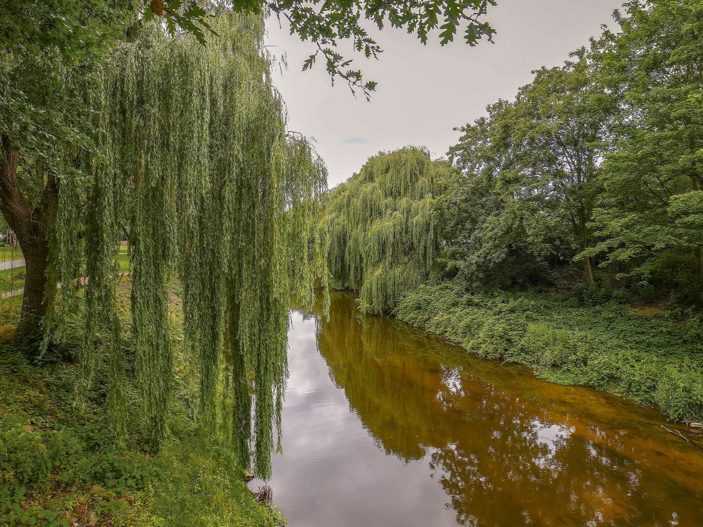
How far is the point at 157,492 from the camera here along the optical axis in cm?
395

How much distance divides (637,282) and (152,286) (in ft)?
48.4

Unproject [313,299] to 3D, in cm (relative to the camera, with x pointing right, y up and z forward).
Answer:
(-64, -60, 568)

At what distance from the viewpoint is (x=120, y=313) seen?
19.9 feet

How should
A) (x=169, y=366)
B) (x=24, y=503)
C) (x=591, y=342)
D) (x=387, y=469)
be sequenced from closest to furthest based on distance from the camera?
(x=24, y=503), (x=169, y=366), (x=387, y=469), (x=591, y=342)

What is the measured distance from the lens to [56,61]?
3.38 m

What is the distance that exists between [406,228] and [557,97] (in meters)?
7.81

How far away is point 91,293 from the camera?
3.74 meters

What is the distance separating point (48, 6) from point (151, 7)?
1.66m

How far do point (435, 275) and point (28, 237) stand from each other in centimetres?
1454

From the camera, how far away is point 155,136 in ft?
12.3

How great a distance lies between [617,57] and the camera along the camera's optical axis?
1037 centimetres

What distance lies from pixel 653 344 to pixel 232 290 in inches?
431

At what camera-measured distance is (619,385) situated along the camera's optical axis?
345 inches

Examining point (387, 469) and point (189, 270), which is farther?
point (387, 469)

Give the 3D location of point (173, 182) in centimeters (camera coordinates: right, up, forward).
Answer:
(-207, 94, 394)

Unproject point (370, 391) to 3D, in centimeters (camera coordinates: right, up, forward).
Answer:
(53, -365, 971)

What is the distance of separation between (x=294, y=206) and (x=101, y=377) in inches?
167

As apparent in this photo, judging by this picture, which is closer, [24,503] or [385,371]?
[24,503]

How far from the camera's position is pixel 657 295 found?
11552 millimetres

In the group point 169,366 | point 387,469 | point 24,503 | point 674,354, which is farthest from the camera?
point 674,354

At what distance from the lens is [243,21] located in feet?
17.7

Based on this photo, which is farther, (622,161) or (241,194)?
(622,161)
